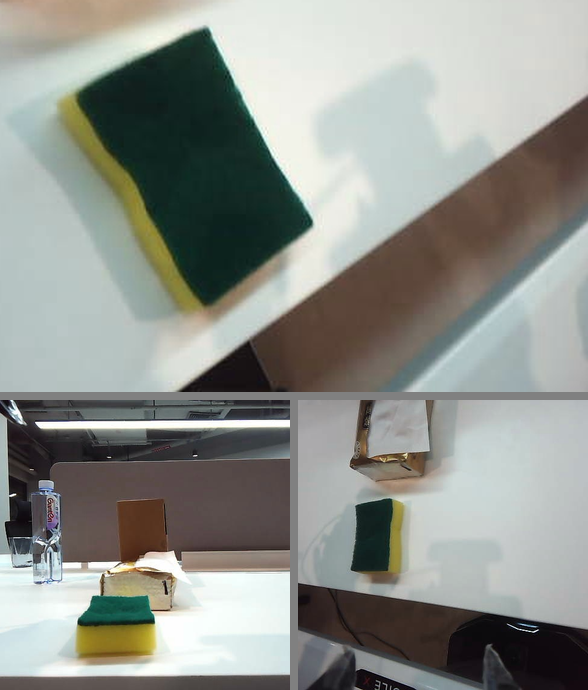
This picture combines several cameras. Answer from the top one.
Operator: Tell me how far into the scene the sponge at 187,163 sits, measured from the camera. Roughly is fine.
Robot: ~11in
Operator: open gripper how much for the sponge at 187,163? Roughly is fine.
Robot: ~3in
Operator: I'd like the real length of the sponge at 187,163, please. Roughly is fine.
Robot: ~4in
